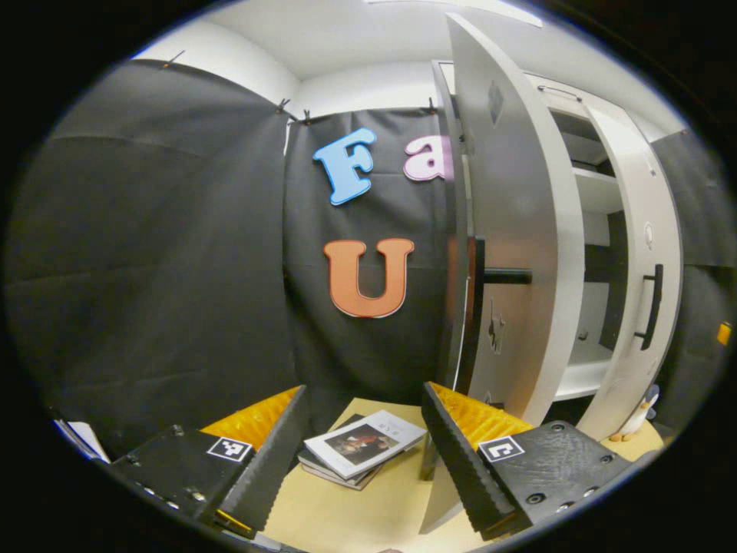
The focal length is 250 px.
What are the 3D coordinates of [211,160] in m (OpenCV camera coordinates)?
(-0.497, -0.420, 0.576)

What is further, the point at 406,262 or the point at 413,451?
the point at 406,262

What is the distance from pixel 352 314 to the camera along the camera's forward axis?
3.177 ft

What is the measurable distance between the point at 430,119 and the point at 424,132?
100 mm

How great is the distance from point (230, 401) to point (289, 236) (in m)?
0.76

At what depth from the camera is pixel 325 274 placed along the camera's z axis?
3.173 feet

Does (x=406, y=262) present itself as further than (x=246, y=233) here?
Yes

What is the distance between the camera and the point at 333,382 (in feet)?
3.31

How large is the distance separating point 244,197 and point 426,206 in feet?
2.19

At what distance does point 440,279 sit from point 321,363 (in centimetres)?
65.2

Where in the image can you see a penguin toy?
(639, 414)

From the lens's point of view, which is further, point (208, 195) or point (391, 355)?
point (391, 355)

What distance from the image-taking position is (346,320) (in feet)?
3.19

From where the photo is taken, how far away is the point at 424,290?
0.92 metres

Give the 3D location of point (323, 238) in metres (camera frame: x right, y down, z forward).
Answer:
(-0.180, -0.173, 0.959)

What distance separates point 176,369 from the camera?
481mm

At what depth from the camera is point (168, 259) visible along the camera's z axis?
49.4cm

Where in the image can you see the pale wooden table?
(342, 508)

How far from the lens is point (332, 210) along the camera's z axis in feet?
3.10
